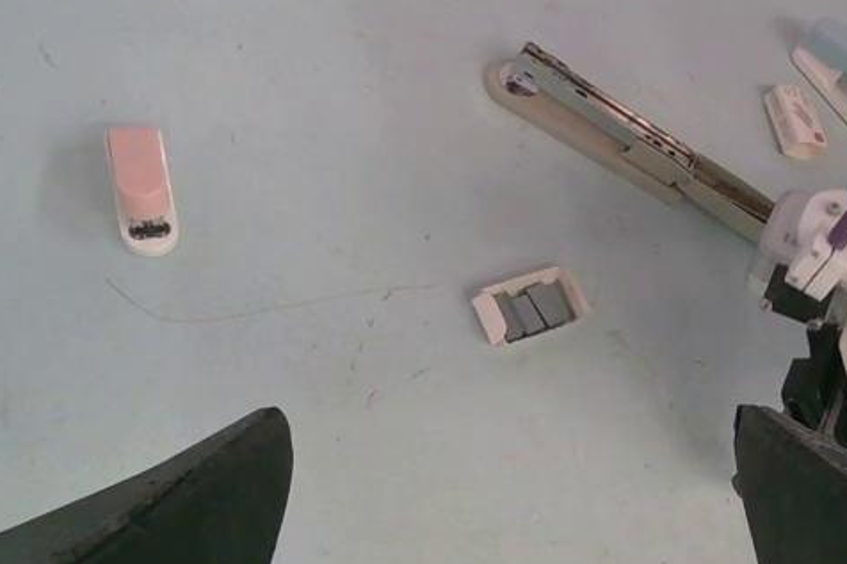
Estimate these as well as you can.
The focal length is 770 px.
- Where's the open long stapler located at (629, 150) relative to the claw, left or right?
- right
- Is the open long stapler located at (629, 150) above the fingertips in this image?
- yes
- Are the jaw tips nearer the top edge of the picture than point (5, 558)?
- yes
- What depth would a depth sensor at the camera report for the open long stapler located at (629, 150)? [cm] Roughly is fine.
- roughly 50 centimetres
